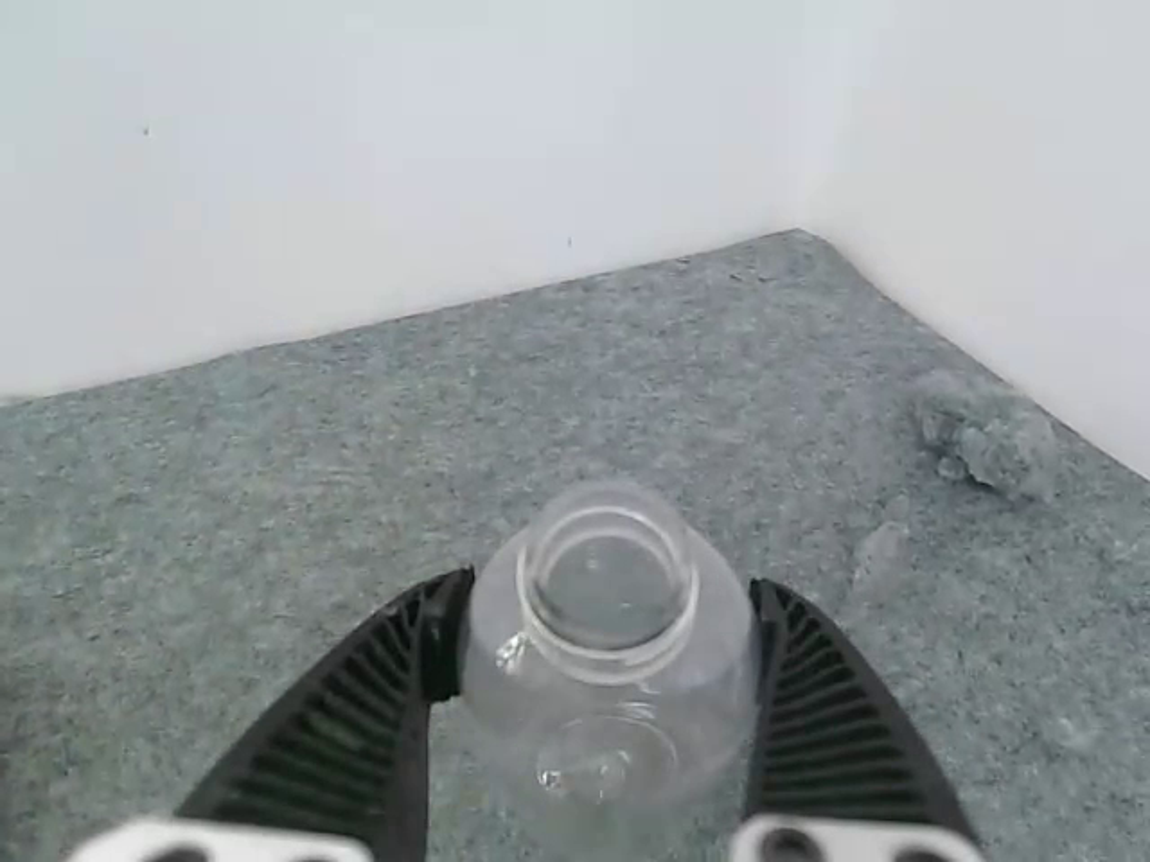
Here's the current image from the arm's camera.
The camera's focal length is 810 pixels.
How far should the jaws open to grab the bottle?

around 4.6cm

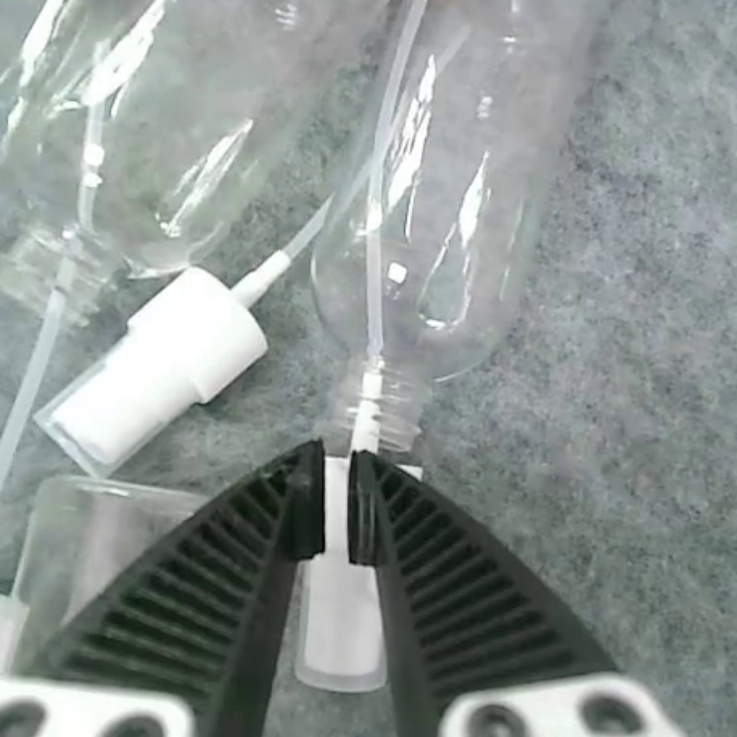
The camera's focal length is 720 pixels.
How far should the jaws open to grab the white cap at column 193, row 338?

around 1.7cm

